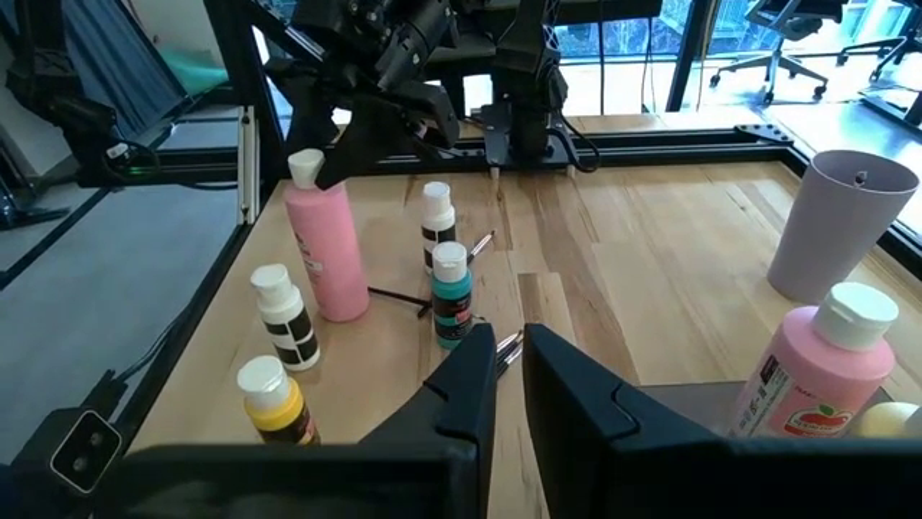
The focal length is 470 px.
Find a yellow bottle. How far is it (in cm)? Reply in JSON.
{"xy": [891, 420], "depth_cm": 20.1}
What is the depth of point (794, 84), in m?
3.32
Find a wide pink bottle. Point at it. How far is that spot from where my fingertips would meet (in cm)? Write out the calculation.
Where the fingertips would meet: at (516, 340), depth ≈ 10.9 cm
Wide pink bottle: at (319, 208), depth ≈ 37.0 cm
Forward = object depth - fingertip depth = 37.0 - 10.9 = 26.1 cm
Right of the fingertips ≈ -13.1 cm
Down from the fingertips ≈ -6.0 cm
Straight-line distance = sqrt(forward^2 + right^2 + down^2) = sqrt(26.1^2 + (-13.1)^2 + (-6.0)^2) = 29.8 cm
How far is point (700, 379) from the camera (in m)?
0.39
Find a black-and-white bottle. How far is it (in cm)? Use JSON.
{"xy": [437, 192], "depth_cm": 44.4}
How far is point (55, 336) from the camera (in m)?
1.56
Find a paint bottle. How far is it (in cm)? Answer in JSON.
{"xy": [274, 398], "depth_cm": 28.5}
